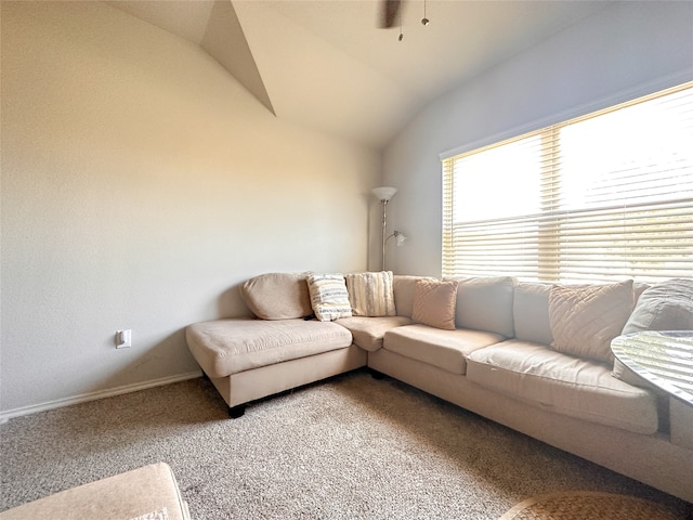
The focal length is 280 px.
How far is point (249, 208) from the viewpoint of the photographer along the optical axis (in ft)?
8.84

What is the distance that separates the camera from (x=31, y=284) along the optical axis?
1.81 meters

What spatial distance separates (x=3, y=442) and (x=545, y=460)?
2851 millimetres

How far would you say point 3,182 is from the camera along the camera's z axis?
5.70 feet

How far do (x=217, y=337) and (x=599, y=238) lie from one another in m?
2.79

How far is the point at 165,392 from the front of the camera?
6.89 feet

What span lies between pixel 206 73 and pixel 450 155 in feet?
7.96

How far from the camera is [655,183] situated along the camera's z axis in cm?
181

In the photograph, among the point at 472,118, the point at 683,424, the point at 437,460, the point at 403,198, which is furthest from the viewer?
the point at 403,198

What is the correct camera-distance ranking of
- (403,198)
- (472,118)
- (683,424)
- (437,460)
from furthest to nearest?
(403,198)
(472,118)
(437,460)
(683,424)

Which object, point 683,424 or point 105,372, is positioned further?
point 105,372

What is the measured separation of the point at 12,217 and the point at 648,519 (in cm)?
356

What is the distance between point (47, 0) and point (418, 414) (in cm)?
368

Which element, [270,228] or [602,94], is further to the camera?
[270,228]

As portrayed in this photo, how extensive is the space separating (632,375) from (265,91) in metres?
3.16

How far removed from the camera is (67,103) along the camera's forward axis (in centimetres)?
191

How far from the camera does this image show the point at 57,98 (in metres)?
1.88

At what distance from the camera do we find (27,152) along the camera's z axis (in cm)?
180

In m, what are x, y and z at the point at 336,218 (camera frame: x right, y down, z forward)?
(-0.12, -0.50, 3.32)

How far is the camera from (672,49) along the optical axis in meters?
1.72

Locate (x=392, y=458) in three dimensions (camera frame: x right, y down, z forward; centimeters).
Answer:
(23, 100, 141)

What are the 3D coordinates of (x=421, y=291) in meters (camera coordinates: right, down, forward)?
(0.69, 0.29, 2.55)

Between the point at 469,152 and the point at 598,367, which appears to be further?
the point at 469,152
